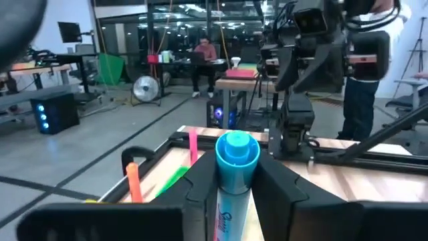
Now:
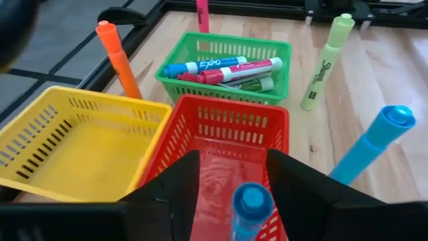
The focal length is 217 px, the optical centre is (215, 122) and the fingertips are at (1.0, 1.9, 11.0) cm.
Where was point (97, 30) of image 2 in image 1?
[128, 170]
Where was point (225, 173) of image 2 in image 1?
out of view
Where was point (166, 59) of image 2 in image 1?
[165, 184]
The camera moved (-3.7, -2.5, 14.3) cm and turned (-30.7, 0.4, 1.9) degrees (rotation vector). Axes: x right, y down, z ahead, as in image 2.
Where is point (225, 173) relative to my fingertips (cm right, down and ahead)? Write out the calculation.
Same point in image 1: out of view, so can't triangulate
Depth ≈ 23.3 cm
Right of the camera = (x - centre x) * depth / focal length = (225 - 215) * 23.3 / 217 = 1.1 cm
Down from the camera = (y - centre y) * depth / focal length = (173 - 122) * 23.3 / 217 = 5.5 cm
From the fingertips = (right, down, depth) - fingertips = (1.1, 5.5, 23.3) - (1.0, 1.9, 11.0) = (0.1, 3.6, 12.3) cm
Is that point where the fingertips would close? no
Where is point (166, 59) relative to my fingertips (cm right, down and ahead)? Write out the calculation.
Same point in image 1: (165, 184)
Lens distortion: small
Corrected for the turn = (165, 184) rotated by (30.7, -0.4, -1.9) degrees = (164, 67)
Disparity in y = 67 - 59 = 8 px, too small to triangulate
Depth ≈ 27.2 cm
Right of the camera = (x - centre x) * depth / focal length = (166 - 215) * 27.2 / 217 = -6.1 cm
Down from the camera = (y - centre y) * depth / focal length = (59 - 122) * 27.2 / 217 = -7.9 cm
From the fingertips = (right, down, depth) - fingertips = (-6.1, -7.9, 27.2) - (1.0, 1.9, 11.0) = (-7.1, -9.8, 16.2) cm
Is that point where the fingertips would close? no
